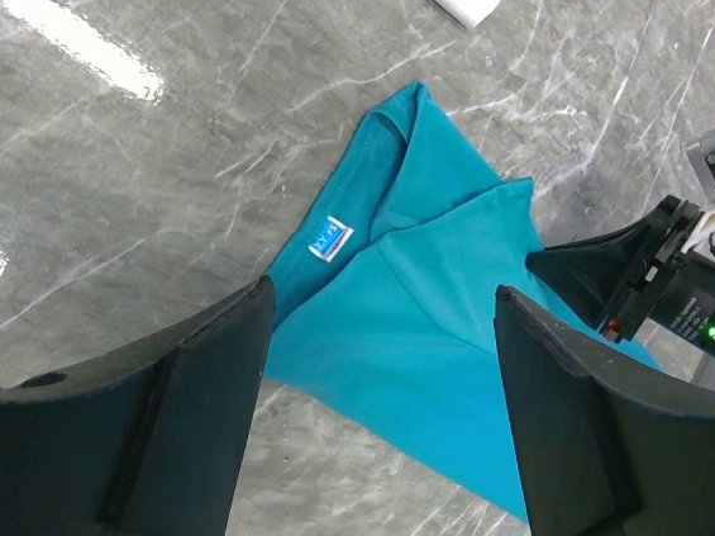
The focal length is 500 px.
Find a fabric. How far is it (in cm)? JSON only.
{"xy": [384, 333], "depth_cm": 33.7}
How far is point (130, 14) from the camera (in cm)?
23.7
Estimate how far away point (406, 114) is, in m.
0.323
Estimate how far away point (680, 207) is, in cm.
34.2
